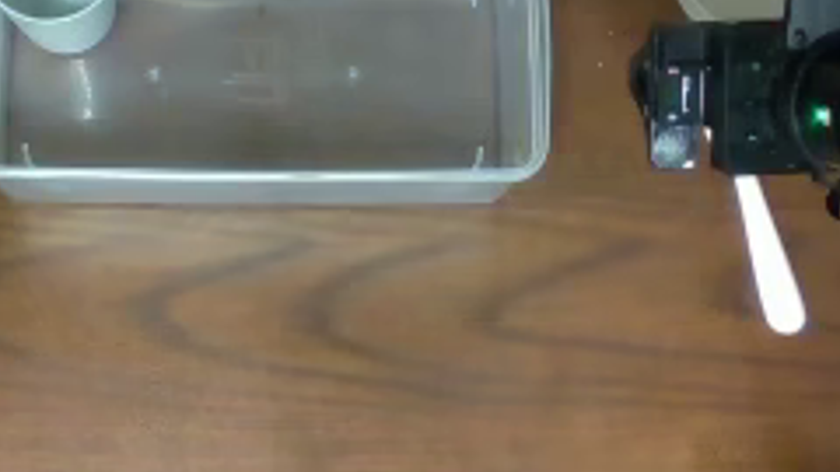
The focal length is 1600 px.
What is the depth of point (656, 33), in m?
0.710
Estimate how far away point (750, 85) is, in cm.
69.3
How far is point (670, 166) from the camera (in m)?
0.720
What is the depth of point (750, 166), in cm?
69.8
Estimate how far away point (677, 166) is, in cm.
72.1
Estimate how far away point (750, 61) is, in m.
0.692
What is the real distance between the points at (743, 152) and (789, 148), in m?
0.022
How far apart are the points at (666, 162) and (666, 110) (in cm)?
2.6
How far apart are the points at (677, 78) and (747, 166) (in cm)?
4.8
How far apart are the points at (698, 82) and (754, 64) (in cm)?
2.7
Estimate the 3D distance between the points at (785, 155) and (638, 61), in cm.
9.1
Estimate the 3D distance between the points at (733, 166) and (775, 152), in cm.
2.1
